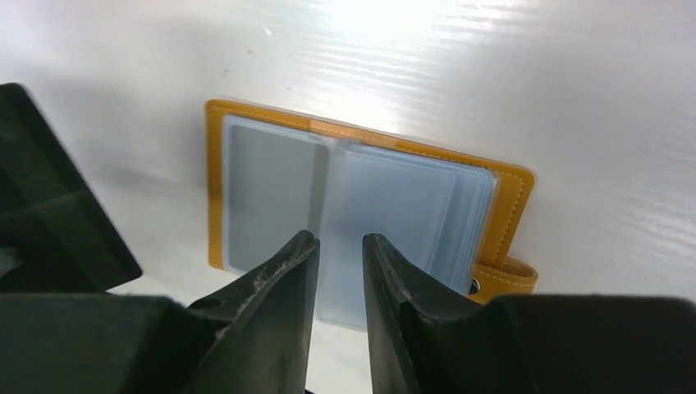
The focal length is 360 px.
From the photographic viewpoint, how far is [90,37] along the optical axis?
8.02 inches

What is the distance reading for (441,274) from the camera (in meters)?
0.17

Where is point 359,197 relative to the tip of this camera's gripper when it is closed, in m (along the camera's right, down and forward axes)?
(0.009, -0.017, 0.024)

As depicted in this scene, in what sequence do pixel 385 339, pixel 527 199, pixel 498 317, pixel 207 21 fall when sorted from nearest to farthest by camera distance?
pixel 498 317 → pixel 385 339 → pixel 527 199 → pixel 207 21

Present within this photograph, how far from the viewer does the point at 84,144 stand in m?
0.24

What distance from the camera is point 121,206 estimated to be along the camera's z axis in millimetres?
246

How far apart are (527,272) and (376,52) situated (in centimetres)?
11.9

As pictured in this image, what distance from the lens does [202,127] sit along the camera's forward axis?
7.82 inches

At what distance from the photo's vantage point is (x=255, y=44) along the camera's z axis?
0.17 metres

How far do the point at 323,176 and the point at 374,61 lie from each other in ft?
0.20

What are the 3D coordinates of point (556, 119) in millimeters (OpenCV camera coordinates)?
(83, -30, 138)

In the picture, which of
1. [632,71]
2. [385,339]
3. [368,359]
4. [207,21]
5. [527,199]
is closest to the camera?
[385,339]

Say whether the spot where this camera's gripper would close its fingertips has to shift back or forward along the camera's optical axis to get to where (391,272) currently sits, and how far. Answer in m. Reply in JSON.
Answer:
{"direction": "back", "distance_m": 0.055}

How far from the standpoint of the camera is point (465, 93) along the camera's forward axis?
146 mm

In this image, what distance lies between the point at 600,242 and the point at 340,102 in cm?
12.8

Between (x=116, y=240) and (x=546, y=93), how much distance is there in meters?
0.18

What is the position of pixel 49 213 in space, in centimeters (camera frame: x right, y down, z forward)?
(-11.0, 0.7, 13.0)

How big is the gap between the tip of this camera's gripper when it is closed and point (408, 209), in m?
0.04

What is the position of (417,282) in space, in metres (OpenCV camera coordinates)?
(0.018, 0.022, 0.087)

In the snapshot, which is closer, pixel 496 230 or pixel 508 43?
pixel 508 43

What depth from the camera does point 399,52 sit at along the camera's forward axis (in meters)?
0.15

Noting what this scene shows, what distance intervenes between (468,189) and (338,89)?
0.07m

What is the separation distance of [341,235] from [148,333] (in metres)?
0.15

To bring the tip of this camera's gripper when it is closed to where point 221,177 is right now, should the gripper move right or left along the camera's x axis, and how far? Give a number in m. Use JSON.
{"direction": "left", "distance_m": 0.069}

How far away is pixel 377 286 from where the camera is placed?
98mm

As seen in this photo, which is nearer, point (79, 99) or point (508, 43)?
point (508, 43)

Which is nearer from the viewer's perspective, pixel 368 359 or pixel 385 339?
pixel 385 339
